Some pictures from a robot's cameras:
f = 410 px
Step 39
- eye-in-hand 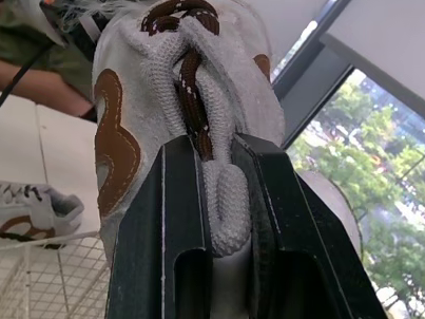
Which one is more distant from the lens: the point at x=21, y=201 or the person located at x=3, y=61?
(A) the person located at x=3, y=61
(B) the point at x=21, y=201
(A) the person located at x=3, y=61
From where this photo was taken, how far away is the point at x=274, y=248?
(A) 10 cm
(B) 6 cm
(B) 6 cm
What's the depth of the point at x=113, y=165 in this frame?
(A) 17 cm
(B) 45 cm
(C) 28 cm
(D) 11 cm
(D) 11 cm
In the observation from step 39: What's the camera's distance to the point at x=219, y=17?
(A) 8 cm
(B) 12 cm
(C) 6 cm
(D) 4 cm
(B) 12 cm
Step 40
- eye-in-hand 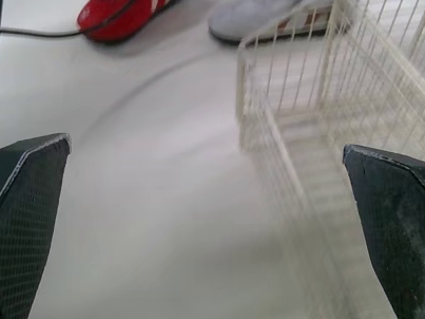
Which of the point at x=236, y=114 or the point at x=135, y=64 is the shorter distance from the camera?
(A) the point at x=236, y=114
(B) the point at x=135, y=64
(A) the point at x=236, y=114
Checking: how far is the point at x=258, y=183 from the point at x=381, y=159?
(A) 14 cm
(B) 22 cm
(B) 22 cm
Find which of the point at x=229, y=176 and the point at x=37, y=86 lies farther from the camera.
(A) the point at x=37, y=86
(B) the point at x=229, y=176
(A) the point at x=37, y=86
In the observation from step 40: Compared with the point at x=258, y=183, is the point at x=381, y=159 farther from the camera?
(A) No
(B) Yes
(A) No
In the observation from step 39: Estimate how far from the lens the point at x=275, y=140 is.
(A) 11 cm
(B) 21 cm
(A) 11 cm
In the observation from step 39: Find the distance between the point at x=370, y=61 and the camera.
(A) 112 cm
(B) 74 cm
(A) 112 cm
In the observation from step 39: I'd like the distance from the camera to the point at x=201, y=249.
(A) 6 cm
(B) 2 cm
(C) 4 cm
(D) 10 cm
(A) 6 cm
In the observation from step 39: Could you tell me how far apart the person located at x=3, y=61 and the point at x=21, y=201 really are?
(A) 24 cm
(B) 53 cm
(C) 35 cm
(B) 53 cm
